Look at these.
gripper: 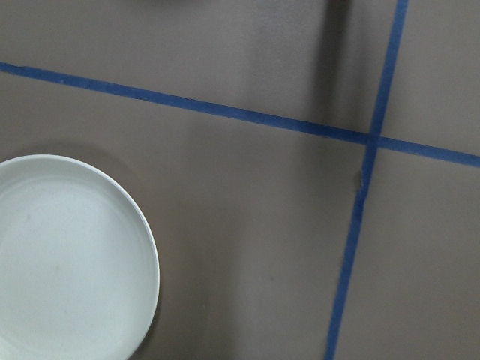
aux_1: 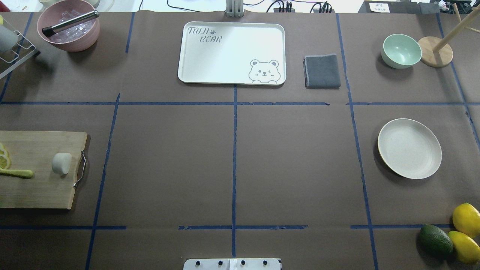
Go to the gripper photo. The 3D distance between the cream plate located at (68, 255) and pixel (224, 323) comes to 6.1 inches.
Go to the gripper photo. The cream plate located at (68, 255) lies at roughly 12.6 inches from the camera.
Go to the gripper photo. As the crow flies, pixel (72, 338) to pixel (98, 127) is 7.8 inches.
